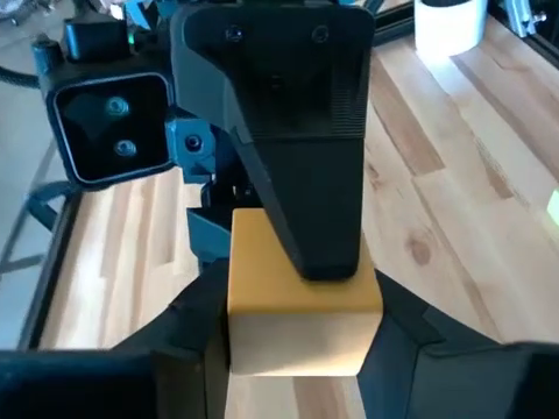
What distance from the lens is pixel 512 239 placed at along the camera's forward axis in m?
0.386

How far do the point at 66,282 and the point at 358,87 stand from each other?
1.784ft

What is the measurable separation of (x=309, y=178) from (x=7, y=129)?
13.030ft

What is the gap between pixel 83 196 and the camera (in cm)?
63.7

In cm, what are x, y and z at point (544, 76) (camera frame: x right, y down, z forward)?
(34.5, -17.4, 51.3)

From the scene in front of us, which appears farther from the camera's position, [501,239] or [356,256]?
[501,239]

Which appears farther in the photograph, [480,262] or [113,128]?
[480,262]

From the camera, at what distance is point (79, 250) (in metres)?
0.551

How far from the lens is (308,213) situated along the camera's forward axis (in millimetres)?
81

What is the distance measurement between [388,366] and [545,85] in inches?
22.24

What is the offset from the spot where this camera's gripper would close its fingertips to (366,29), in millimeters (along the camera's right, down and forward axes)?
(23, -73, 3)

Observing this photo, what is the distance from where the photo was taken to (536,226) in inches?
15.27

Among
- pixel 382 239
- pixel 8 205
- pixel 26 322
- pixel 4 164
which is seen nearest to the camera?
pixel 382 239

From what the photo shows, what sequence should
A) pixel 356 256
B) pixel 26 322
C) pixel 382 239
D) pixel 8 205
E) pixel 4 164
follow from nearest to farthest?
pixel 356 256 < pixel 382 239 < pixel 26 322 < pixel 8 205 < pixel 4 164

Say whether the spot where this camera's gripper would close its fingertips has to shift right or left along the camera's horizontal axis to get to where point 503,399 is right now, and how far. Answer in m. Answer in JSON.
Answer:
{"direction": "right", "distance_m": 0.025}

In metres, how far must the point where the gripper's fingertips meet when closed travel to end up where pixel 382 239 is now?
0.335

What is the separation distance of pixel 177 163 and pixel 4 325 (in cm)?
211.7

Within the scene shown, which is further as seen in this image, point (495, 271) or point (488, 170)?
point (488, 170)

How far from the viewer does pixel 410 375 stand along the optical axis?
67 mm

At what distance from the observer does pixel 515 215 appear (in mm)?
401

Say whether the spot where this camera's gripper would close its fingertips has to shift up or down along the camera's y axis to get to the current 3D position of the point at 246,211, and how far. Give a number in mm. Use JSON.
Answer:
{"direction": "up", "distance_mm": 20}

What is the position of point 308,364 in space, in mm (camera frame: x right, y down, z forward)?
(6, 33, 81)

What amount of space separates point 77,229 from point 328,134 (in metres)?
0.597

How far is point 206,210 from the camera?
0.482ft

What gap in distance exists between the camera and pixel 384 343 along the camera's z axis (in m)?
0.076

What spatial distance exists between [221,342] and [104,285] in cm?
47.9

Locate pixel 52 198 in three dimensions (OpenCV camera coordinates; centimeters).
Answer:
(-38.7, -1.9, 61.6)
